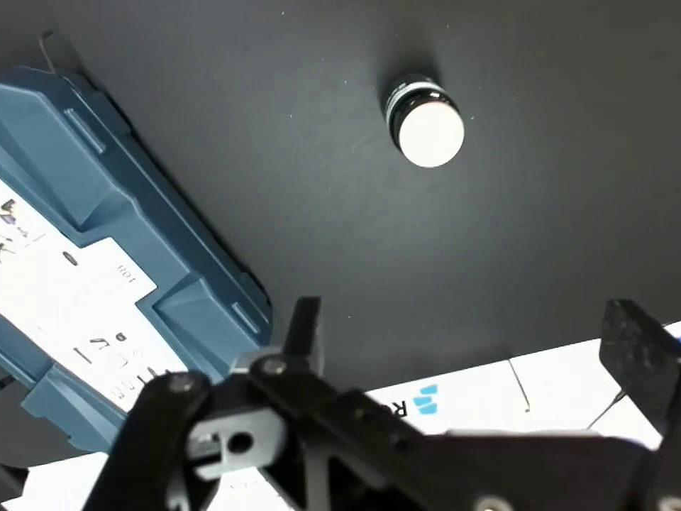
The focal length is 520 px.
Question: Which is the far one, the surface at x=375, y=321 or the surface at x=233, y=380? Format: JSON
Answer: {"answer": "surface at x=375, y=321"}

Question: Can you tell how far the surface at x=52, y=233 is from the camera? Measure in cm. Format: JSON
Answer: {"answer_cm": 50.0}

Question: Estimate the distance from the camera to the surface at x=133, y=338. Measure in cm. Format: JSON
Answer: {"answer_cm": 56.0}

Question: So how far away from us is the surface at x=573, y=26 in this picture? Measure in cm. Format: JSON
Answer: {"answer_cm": 50.0}

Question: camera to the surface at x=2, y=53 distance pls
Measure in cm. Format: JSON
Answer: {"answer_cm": 50.6}

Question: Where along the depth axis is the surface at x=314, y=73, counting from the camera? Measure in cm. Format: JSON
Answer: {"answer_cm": 51.8}

